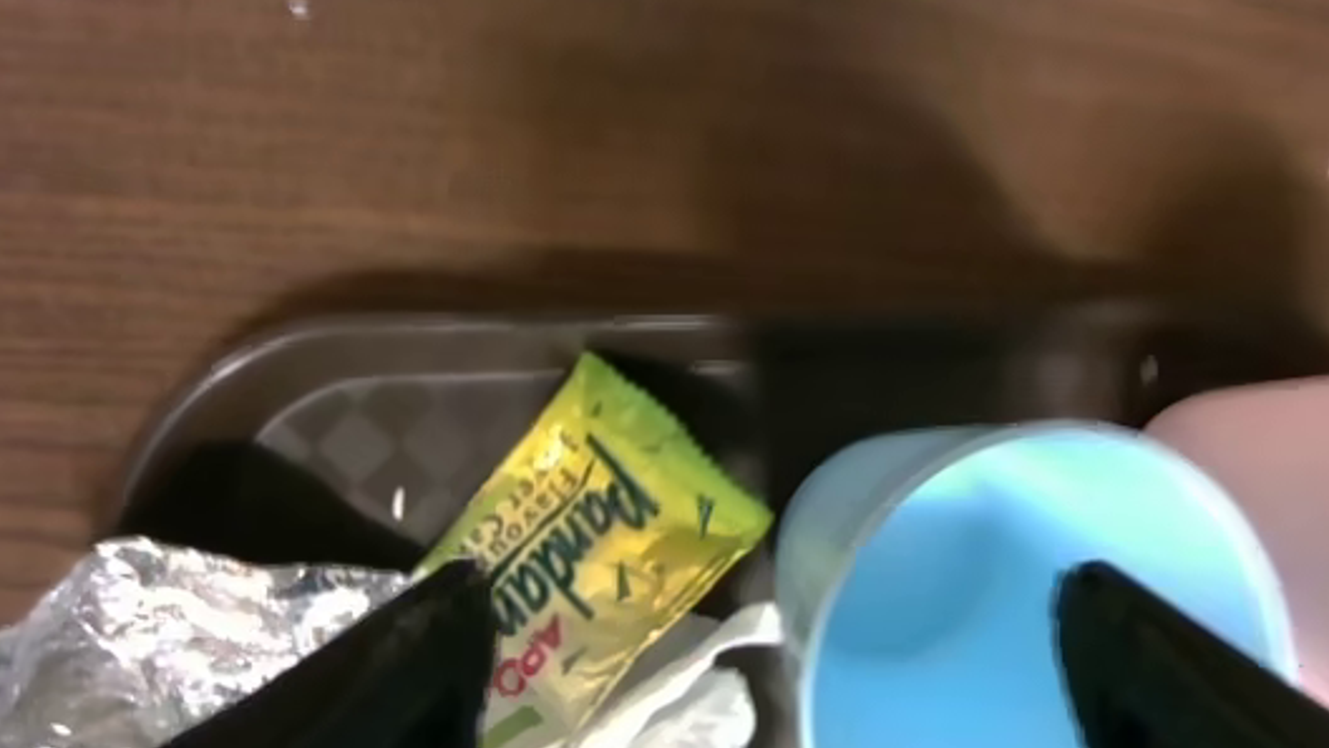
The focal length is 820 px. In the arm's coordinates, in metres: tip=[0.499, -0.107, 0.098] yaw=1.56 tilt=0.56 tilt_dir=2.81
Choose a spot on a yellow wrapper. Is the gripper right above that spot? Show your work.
Yellow wrapper: at (600, 547)
Spot straight below the gripper: (703, 504)
Error right in the picture ≈ -0.021 m
Error up in the picture ≈ -0.009 m
Picture right, in the arm's axes = (cos(yaw), sin(yaw)) = (cos(1.56), sin(1.56)) = (0.011, 1.000)
Picture up, in the arm's axes = (-sin(yaw), cos(yaw)) = (-1.000, 0.011)
Move = error right × picture right + error up × picture up = -0.021 × (0.011, 1.000) + (-0.009) × (-1.000, 0.011) = (0.009, -0.021) m
Goal = tip + move = (0.499, -0.107) + (0.009, -0.021) = (0.508, -0.128) m
Distance to move = √(0.009² + (-0.021)²) = 0.023 m
Lined up (within 0.02 m)? 0.023 ≥ 0.02, so no
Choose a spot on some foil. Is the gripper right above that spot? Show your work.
Foil: at (174, 643)
Spot straight below the gripper: (703, 504)
Error right in the picture ≈ -0.097 m
Error up in the picture ≈ -0.024 m
Picture right, in the arm's axes = (cos(yaw), sin(yaw)) = (cos(1.56), sin(1.56)) = (0.011, 1.000)
Picture up, in the arm's axes = (-sin(yaw), cos(yaw)) = (-1.000, 0.011)
Move = error right × picture right + error up × picture up = -0.097 × (0.011, 1.000) + (-0.024) × (-1.000, 0.011) = (0.023, -0.097) m
Goal = tip + move = (0.499, -0.107) + (0.023, -0.097) = (0.522, -0.204) m
Distance to move = √(0.023² + (-0.097)²) = 0.100 m
Lined up (within 0.02 m)? 0.100 ≥ 0.02, so no
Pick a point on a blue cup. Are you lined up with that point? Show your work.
Blue cup: at (1028, 603)
Spot straight below the gripper: (703, 504)
Error right in the picture ≈ 0.069 m
Error up in the picture ≈ -0.021 m
Picture right, in the arm's axes = (cos(yaw), sin(yaw)) = (cos(1.56), sin(1.56)) = (0.011, 1.000)
Picture up, in the arm's axes = (-sin(yaw), cos(yaw)) = (-1.000, 0.011)
Move = error right × picture right + error up × picture up = 0.069 × (0.011, 1.000) + (-0.021) × (-1.000, 0.011) = (0.022, 0.069) m
Goal = tip + move = (0.499, -0.107) + (0.022, 0.069) = (0.521, -0.038) m
Distance to move = √(0.022² + 0.069²) = 0.072 m
Lined up (within 0.02 m)? 0.072 ≥ 0.02, so no
